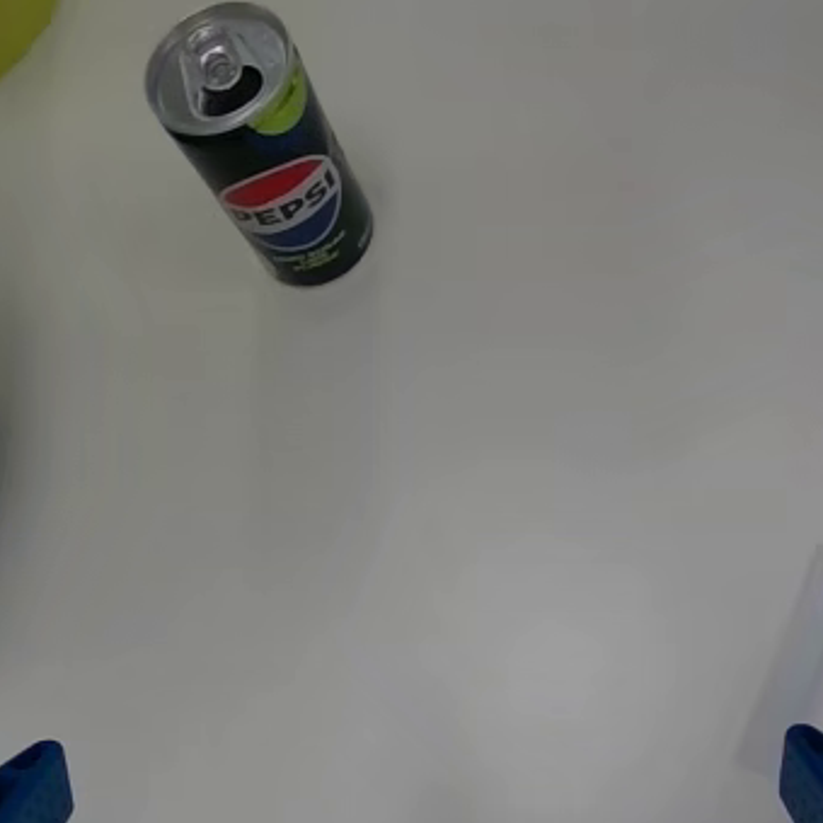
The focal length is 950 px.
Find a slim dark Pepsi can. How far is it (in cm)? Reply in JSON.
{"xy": [262, 146], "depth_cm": 31.5}
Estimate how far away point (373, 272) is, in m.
0.397
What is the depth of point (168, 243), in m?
0.424
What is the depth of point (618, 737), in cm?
32.5
